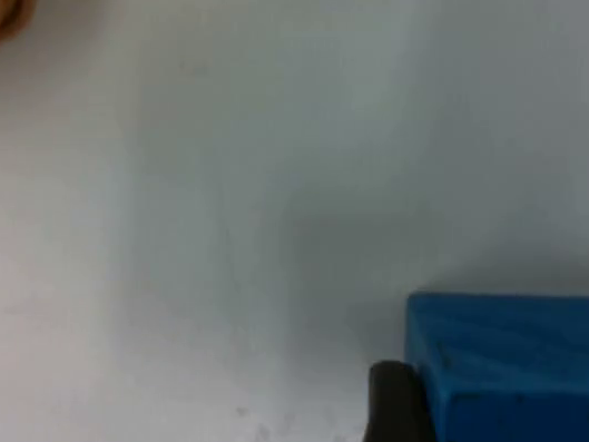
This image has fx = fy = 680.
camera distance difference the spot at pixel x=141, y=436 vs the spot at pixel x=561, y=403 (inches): 2
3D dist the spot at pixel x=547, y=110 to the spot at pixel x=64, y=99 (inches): 4
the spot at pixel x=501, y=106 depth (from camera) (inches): 5
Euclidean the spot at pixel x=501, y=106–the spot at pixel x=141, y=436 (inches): 4
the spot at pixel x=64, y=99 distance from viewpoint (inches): 5
